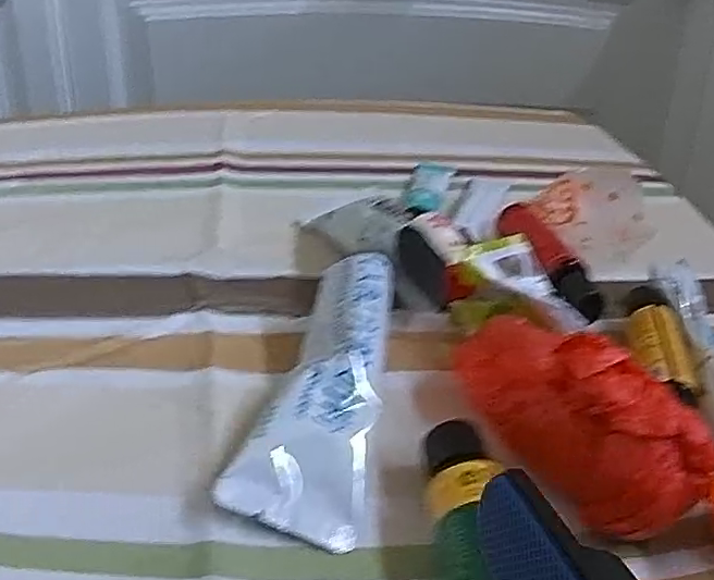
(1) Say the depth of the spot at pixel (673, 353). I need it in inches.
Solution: approx. 9.1 in
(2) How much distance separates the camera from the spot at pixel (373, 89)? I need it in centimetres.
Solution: approx. 79.1 cm
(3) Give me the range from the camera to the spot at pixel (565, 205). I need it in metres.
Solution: approx. 0.340 m
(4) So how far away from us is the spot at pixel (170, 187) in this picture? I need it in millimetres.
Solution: approx. 359 mm
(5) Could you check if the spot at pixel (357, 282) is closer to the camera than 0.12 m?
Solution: no
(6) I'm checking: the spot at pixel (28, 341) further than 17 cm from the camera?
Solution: yes
